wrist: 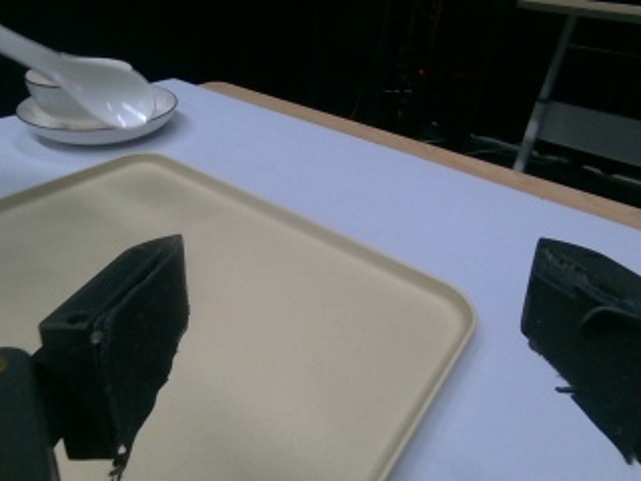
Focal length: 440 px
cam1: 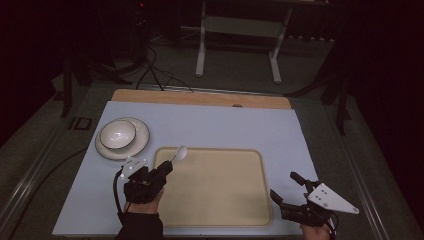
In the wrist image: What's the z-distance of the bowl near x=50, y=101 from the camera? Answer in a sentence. It's 46.2 cm away.
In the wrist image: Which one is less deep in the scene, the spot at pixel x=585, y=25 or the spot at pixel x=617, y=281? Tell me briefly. Looks like the spot at pixel x=617, y=281.
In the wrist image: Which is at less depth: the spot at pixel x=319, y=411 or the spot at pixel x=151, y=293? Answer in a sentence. The spot at pixel x=151, y=293 is nearer the lens.
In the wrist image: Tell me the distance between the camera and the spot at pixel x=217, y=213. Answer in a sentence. I'd say 38.9 cm.
